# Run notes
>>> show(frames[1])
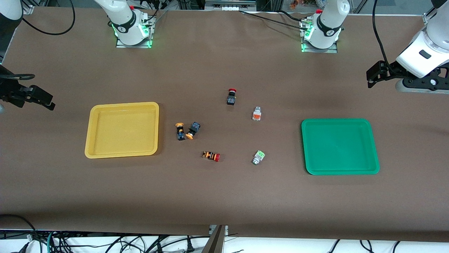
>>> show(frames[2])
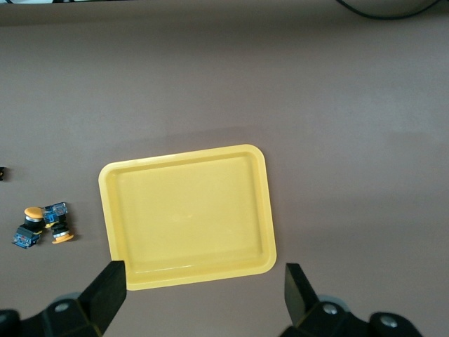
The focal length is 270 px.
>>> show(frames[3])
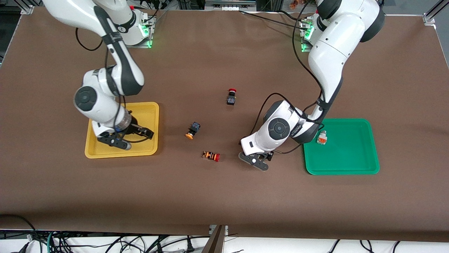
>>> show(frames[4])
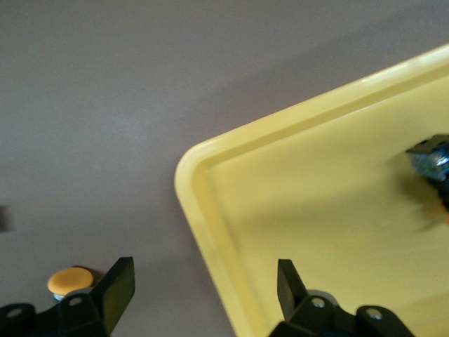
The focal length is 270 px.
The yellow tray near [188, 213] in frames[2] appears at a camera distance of 57.0 centimetres.
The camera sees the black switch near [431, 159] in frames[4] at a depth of 21.2 centimetres.
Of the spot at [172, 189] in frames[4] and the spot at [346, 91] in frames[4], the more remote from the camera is the spot at [172, 189] in frames[4].
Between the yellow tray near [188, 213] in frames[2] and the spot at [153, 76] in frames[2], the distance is 29.3 centimetres.
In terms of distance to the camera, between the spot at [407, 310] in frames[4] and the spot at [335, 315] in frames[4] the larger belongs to the spot at [407, 310] in frames[4].
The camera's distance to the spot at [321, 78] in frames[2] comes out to 55.7 centimetres.
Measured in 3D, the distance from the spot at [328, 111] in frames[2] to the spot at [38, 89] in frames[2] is 60.2 centimetres.
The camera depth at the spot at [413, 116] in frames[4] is 23.7 centimetres.
